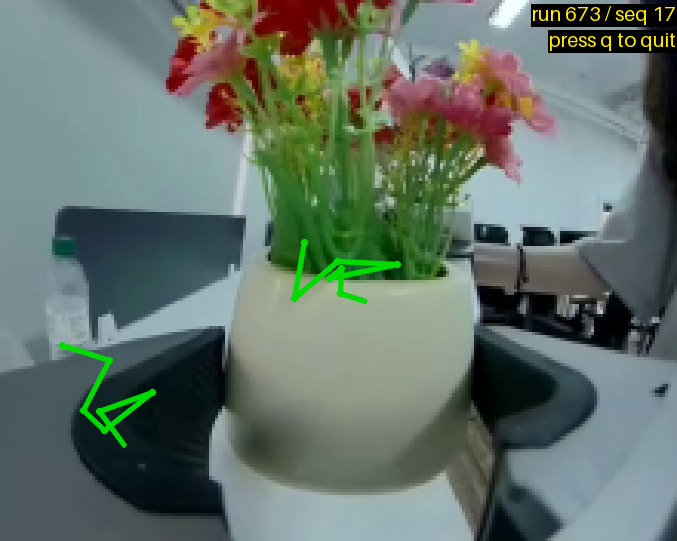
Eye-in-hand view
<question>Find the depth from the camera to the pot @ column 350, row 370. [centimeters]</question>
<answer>~6.4 cm</answer>
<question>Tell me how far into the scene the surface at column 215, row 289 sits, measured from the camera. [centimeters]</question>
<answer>~81.6 cm</answer>
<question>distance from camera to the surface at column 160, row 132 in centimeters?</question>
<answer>~68.3 cm</answer>
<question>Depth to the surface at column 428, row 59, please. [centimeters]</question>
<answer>~176.4 cm</answer>
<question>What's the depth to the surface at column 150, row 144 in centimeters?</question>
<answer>~66.0 cm</answer>
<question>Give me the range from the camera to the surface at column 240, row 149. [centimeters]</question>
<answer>~127.2 cm</answer>
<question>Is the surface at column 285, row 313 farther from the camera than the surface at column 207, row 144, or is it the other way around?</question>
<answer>the surface at column 207, row 144</answer>
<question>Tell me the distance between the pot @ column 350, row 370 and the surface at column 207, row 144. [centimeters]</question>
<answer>~125.4 cm</answer>
